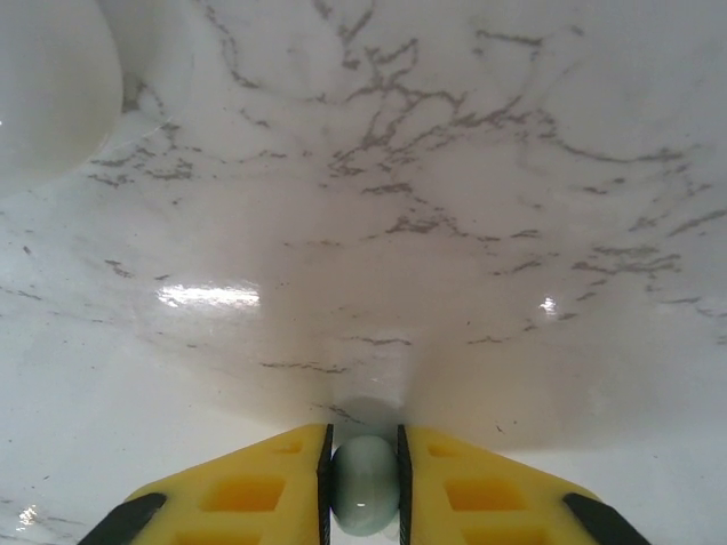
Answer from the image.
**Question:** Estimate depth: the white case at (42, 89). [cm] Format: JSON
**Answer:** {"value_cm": 4.8}

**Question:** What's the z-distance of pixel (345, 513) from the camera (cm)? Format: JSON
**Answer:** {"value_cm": 8.2}

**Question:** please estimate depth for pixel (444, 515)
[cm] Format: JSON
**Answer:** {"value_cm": 5.8}

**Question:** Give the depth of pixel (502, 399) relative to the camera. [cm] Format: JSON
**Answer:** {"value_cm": 8.4}

